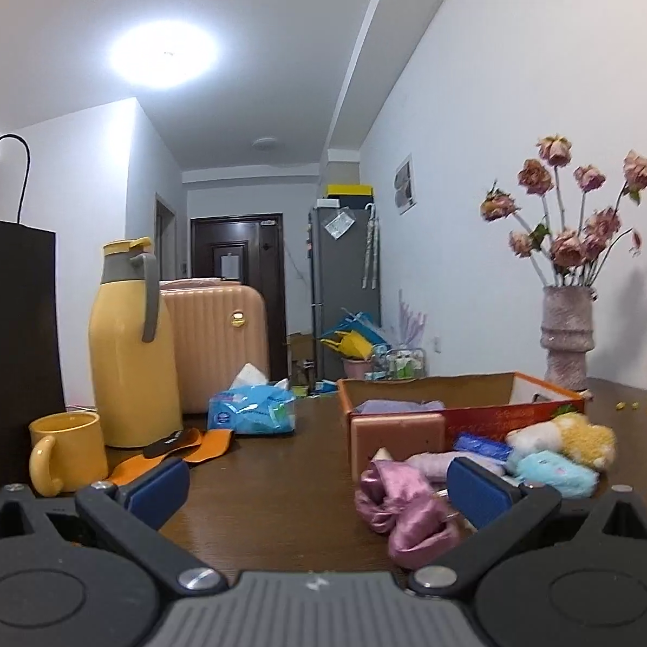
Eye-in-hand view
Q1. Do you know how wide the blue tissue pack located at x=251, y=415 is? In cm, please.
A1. About 13.5 centimetres across.

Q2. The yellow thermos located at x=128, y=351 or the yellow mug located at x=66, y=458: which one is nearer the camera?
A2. The yellow mug is nearer.

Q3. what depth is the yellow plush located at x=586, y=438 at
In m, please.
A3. 0.392 metres from the camera.

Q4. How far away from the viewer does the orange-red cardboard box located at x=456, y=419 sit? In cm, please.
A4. The camera is 46.7 centimetres from the orange-red cardboard box located at x=456, y=419.

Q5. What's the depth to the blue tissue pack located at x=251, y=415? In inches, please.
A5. Around 24.2 inches.

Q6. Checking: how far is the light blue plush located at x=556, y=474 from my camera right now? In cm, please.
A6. The camera is 33.8 centimetres from the light blue plush located at x=556, y=474.

